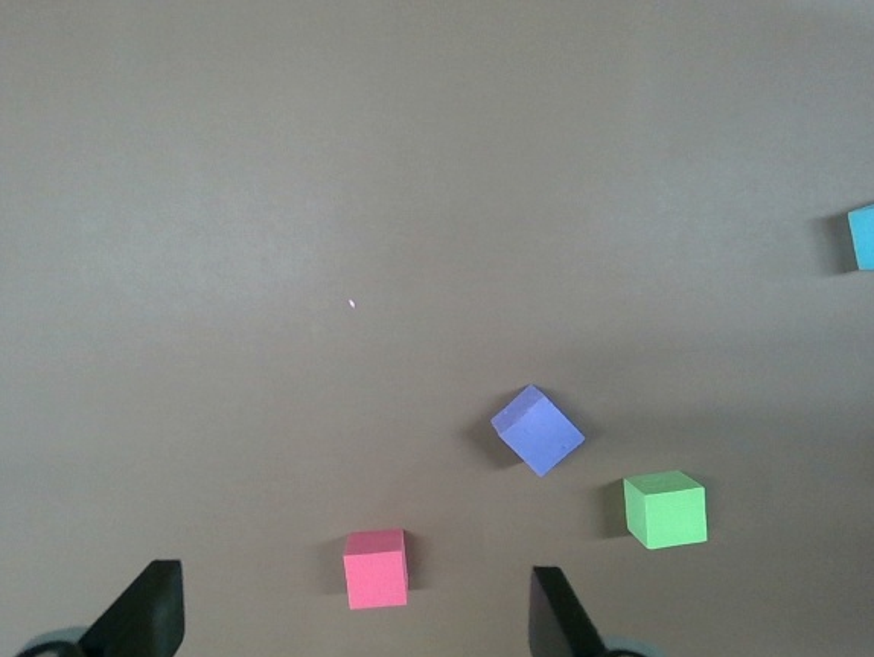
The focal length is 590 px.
(1) the green block located at (666, 502) how wide
Answer in cm. Leave out the unit.
Solution: 7.6
(2) Where along the depth axis is the pink block located at (375, 557), counting from the camera in cm? Leave out the unit.
Solution: 60.4
(3) Jaw opening for the pink block located at (375, 557) in cm? Leave out the unit.
Solution: 6.1
(4) Across, is the blue block located at (533, 427) bigger than 3 cm?
Solution: Yep.
(5) How far off is the blue block located at (533, 427) from whoever took this picture in cm? Leave out the unit.
Solution: 57.8
